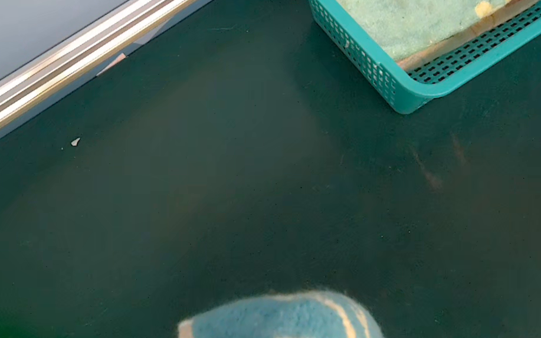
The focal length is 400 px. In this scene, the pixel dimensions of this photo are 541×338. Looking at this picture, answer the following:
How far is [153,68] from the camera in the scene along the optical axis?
0.517 meters

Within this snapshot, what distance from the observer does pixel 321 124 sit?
0.485 m

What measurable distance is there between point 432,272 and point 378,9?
0.291 metres

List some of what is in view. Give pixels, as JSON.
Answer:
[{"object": "towel", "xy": [285, 323]}]

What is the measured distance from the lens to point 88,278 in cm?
43.0

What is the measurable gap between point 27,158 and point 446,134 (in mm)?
507

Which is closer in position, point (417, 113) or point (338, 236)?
point (338, 236)

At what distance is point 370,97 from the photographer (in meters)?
0.496

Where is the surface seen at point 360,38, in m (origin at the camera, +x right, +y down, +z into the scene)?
(0.098, -0.133, 0.421)

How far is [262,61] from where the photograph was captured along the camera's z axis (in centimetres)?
51.8

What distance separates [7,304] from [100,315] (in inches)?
4.01

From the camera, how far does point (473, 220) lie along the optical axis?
44.2cm

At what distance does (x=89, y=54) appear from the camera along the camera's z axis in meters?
0.461

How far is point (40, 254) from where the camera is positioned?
0.439 meters

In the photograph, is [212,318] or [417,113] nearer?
[212,318]

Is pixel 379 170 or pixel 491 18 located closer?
pixel 379 170

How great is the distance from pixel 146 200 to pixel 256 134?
0.146 m

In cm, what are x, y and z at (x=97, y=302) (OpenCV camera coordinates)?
(-17.9, 12.6, 42.2)
